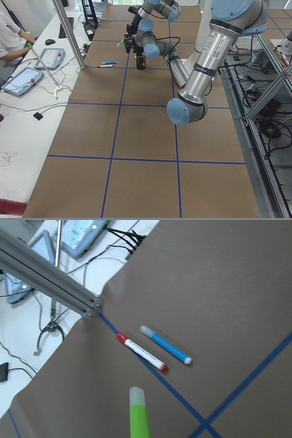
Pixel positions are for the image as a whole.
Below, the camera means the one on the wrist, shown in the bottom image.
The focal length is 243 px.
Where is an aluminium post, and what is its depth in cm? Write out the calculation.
Position in the image: (34, 270)
Edge pixels: (18, 278), (34, 251)
Span in the image = √((34 - 18)² + (278 - 251)²) = 31 px
Physical span ≈ 6.1 cm
Distance from the camera = focal length × physical span / span in the image = 243 × 6.1 / 31 = 47.8 cm
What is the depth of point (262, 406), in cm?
38.5
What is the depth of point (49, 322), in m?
0.897
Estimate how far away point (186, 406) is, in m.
0.448
